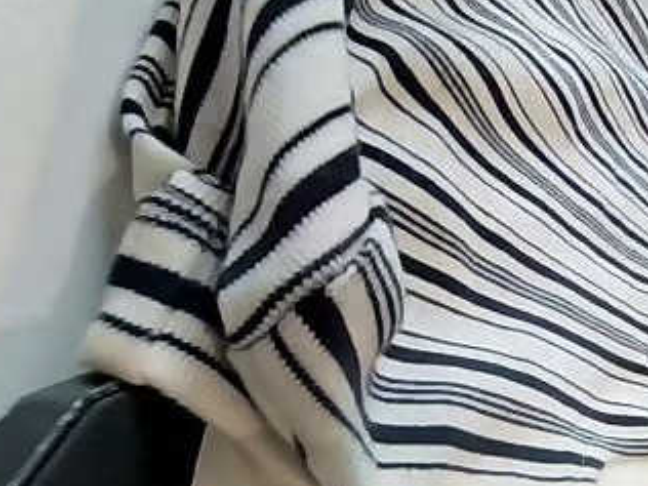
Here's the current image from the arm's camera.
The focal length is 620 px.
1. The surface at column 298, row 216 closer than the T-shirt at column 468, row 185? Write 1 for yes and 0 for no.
1
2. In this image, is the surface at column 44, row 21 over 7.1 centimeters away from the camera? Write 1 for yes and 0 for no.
1
